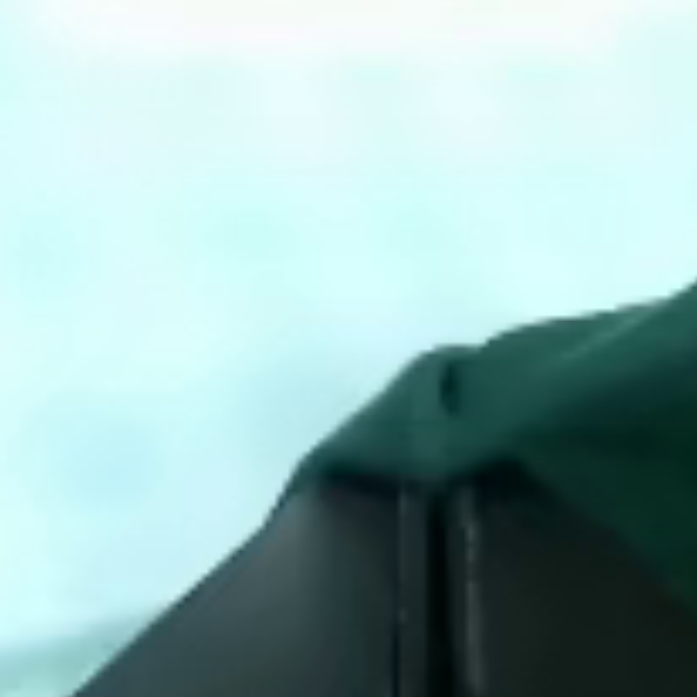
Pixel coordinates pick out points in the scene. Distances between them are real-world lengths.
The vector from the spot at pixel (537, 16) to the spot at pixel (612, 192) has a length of 8.7 centimeters.
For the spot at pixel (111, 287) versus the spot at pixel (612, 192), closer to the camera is the spot at pixel (111, 287).
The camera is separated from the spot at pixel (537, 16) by 68.2 centimeters.
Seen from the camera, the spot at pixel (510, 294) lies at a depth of 60.8 centimeters.
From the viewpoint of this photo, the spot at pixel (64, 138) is 56.4 centimeters away.
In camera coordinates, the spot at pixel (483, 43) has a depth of 66.2 centimeters.
